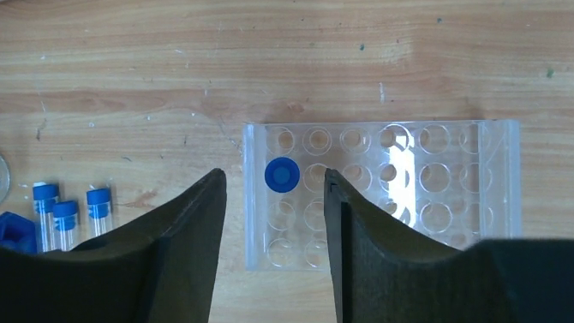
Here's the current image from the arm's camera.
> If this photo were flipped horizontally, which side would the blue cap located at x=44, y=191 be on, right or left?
right
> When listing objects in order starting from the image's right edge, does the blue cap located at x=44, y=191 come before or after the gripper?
after
